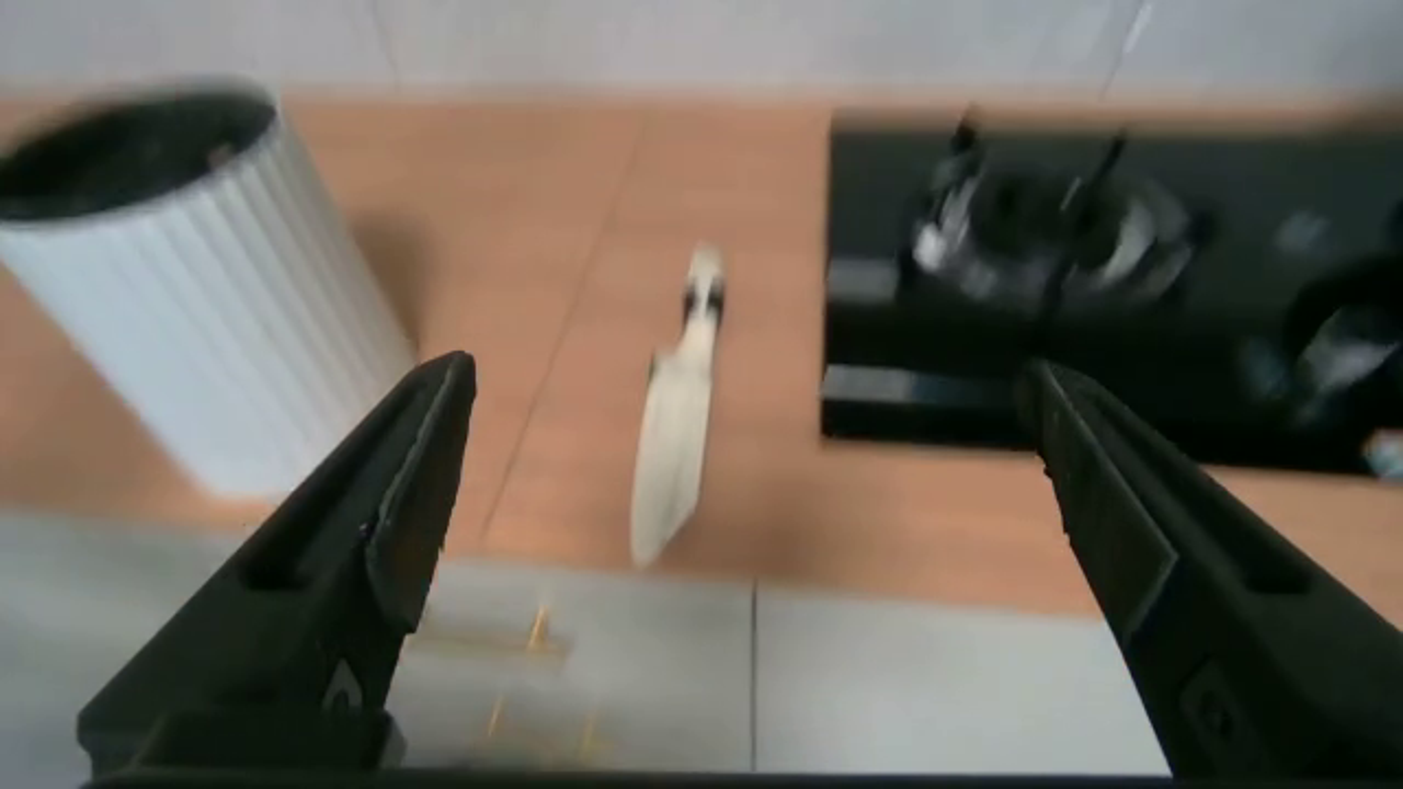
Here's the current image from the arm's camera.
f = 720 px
Guess how far the speckled white blade near (674, 428) is from the lens. 45 cm
For a 10 cm opening, is the speckled white blade near (674, 428) narrow enough? yes
